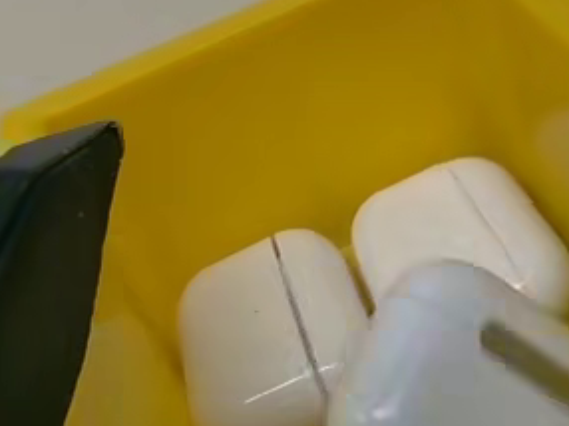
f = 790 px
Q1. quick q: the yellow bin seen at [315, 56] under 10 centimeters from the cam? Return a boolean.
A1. false

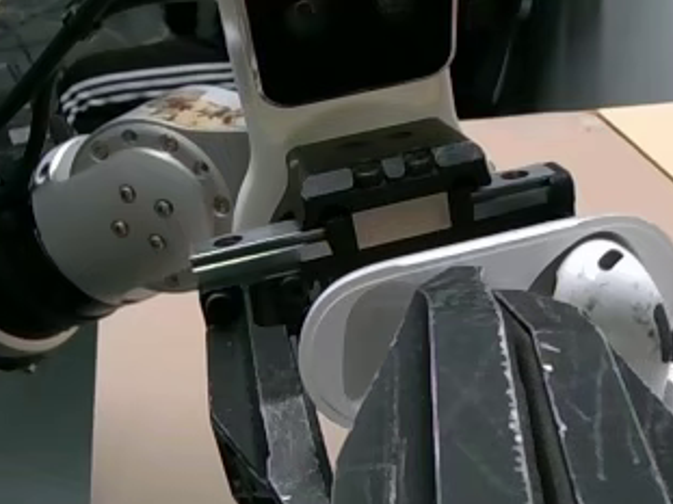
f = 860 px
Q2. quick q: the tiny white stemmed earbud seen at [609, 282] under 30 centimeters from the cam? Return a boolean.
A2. true

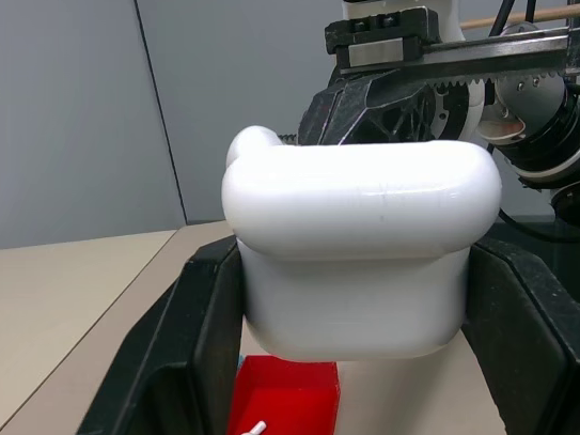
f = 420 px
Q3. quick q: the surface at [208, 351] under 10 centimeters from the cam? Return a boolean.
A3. true

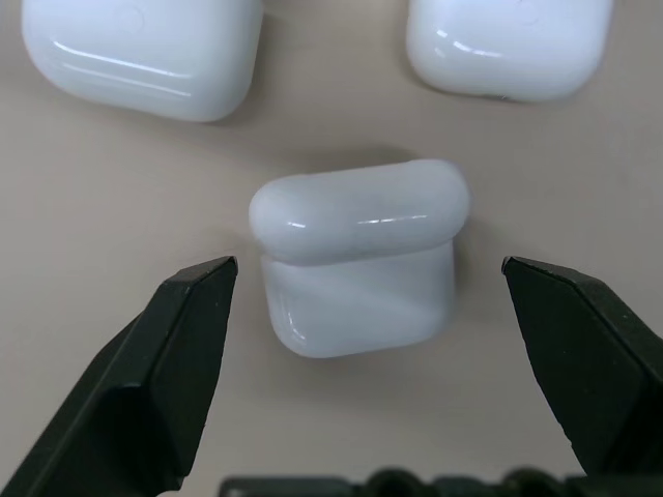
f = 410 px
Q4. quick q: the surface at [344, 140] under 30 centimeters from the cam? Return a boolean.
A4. true

